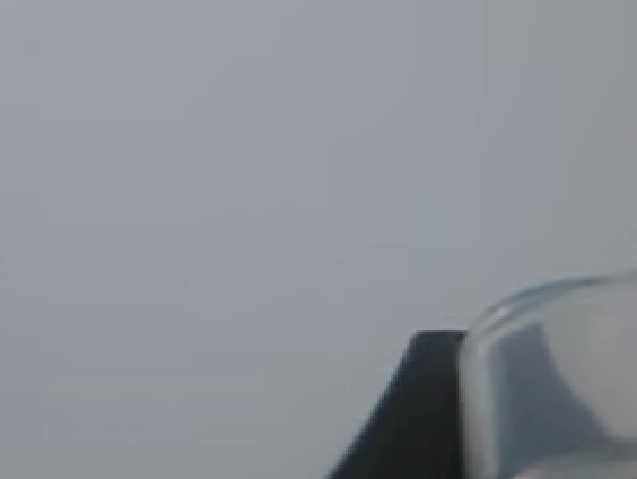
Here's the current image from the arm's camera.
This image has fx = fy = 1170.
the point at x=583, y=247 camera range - 462 millimetres.
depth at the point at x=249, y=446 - 487 millimetres.
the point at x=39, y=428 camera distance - 492 millimetres.
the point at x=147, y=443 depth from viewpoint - 490 millimetres.
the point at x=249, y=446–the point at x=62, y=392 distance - 77 millimetres.
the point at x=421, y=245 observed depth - 472 millimetres.
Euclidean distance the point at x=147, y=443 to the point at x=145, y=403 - 16 millimetres.
